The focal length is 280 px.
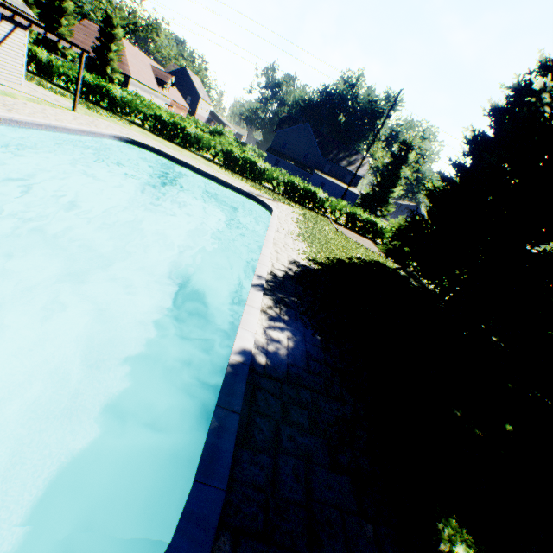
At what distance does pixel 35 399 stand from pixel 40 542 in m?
2.04

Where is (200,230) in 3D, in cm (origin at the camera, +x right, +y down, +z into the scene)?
(-459, -281, 1680)

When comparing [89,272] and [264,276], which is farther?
[89,272]

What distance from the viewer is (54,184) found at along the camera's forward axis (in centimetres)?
1284

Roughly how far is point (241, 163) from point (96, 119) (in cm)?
1105

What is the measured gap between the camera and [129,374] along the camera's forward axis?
18.5ft

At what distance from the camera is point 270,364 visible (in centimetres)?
435

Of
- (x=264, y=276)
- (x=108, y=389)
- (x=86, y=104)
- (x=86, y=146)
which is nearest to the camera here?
(x=108, y=389)

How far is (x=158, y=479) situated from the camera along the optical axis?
4.22m

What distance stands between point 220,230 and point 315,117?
208ft

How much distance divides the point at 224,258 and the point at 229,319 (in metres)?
5.59

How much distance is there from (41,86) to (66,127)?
35.5 ft

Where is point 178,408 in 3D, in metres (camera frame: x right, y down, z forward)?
(-1.93, 2.60, 5.45)

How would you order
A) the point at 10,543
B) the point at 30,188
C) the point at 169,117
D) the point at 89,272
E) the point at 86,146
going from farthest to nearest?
the point at 169,117
the point at 86,146
the point at 30,188
the point at 89,272
the point at 10,543

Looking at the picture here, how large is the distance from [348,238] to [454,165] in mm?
7778

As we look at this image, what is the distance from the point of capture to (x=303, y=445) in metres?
3.33

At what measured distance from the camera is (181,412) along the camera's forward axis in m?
5.40

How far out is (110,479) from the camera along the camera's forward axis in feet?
13.0

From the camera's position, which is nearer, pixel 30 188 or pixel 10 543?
pixel 10 543

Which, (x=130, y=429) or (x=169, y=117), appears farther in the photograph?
(x=169, y=117)

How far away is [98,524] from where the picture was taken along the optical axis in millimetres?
3500

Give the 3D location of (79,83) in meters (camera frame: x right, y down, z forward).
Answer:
(-10.88, -10.68, 15.30)

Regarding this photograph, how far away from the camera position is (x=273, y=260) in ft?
28.5
